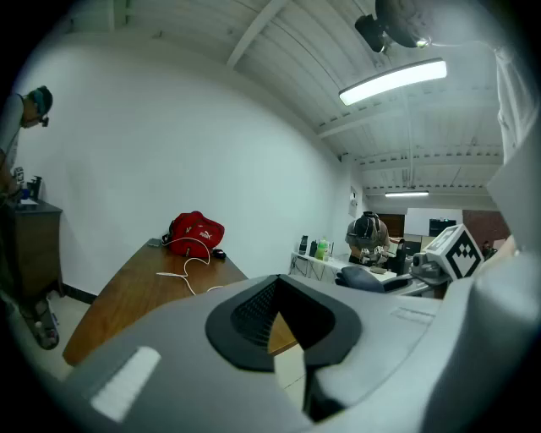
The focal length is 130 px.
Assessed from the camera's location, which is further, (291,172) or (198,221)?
(291,172)

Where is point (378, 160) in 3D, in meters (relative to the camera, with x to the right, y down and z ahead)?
(2.417, -1.270, 2.337)

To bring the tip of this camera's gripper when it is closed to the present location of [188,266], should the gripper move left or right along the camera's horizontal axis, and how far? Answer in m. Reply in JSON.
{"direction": "left", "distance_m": 0.458}

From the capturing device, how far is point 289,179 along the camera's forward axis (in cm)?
159.3

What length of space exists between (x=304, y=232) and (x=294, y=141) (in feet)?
4.306

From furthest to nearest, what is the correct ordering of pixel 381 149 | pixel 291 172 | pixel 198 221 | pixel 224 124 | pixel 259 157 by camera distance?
pixel 381 149
pixel 291 172
pixel 259 157
pixel 224 124
pixel 198 221

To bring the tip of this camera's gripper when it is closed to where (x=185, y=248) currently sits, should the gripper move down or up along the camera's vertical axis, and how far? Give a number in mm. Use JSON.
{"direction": "down", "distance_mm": 152}

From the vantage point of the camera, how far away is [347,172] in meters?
2.422

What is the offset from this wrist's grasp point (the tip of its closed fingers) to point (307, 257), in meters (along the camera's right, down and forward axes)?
(0.410, 0.477, 1.412)

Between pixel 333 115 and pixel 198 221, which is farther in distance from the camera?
pixel 333 115

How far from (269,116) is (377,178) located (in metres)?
3.461

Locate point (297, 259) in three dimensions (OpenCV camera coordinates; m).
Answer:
(0.331, 0.603, 1.674)

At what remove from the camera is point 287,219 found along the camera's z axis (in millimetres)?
1606

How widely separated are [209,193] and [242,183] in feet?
1.096

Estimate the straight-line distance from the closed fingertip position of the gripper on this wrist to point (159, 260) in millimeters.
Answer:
736

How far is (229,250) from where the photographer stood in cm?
116.4

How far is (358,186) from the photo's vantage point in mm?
2730

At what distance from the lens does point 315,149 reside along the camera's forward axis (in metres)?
1.945

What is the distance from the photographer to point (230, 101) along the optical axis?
1.051 metres

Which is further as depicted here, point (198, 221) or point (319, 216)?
point (319, 216)

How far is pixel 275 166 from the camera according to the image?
4.773ft

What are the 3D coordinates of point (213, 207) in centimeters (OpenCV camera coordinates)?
(-52.8, -6.5, 105.8)

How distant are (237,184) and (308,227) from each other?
3.954 ft

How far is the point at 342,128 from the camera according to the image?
5.513 ft

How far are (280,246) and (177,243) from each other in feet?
3.680

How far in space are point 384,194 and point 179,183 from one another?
515.5 centimetres

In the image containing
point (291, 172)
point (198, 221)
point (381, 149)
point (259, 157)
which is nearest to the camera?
point (198, 221)
